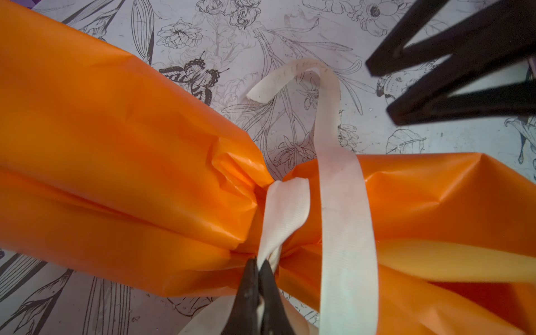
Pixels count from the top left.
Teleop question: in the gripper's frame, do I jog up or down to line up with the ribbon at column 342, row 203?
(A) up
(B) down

A

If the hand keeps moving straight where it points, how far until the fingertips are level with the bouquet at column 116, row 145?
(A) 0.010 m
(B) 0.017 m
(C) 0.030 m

C

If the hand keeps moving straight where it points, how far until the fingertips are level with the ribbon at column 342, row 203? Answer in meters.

0.016 m

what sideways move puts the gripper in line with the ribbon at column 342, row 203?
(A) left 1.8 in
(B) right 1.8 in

B

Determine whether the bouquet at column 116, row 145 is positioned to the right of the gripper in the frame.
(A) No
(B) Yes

A

